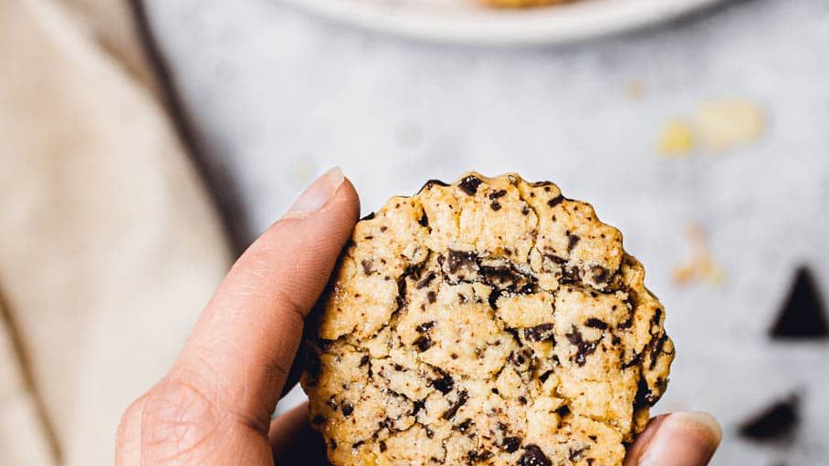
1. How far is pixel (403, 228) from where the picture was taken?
0.302 metres
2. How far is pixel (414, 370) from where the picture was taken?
0.302 metres
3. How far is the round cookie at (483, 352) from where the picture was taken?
0.300 metres
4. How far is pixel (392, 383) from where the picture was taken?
0.303 metres
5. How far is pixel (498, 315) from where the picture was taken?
0.299 metres
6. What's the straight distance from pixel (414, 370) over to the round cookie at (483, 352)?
0.011 metres
